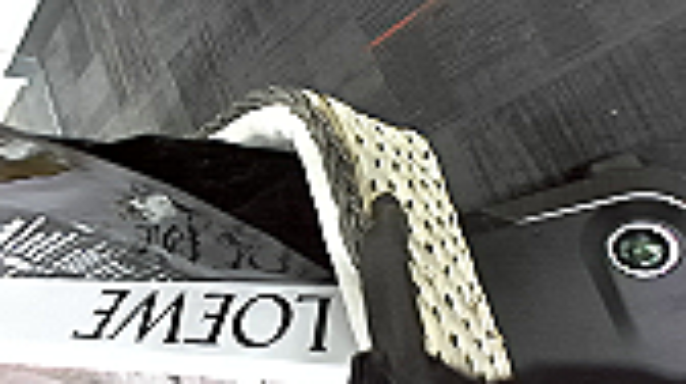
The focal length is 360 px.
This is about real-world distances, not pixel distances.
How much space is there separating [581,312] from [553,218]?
104 millimetres

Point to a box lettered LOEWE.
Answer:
(210, 324)

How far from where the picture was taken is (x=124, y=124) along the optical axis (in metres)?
1.364

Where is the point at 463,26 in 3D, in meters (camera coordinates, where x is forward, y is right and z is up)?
(0.680, 0.250, 0.323)

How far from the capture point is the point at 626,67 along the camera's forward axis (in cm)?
55.7

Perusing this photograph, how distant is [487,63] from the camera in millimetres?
663

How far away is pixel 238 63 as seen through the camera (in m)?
1.007

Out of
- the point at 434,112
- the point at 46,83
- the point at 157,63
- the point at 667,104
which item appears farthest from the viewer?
the point at 46,83

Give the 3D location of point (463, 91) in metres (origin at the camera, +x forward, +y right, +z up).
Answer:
(0.692, 0.254, 0.201)

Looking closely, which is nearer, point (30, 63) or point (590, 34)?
point (590, 34)

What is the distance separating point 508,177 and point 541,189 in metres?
0.058

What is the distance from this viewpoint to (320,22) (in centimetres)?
84.9

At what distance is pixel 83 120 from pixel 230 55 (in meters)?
0.947

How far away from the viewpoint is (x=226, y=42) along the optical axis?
3.362 feet

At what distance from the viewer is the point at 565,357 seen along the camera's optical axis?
39.0 cm

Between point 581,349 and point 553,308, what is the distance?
4.7cm

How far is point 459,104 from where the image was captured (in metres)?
0.698

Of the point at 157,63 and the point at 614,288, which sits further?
the point at 157,63
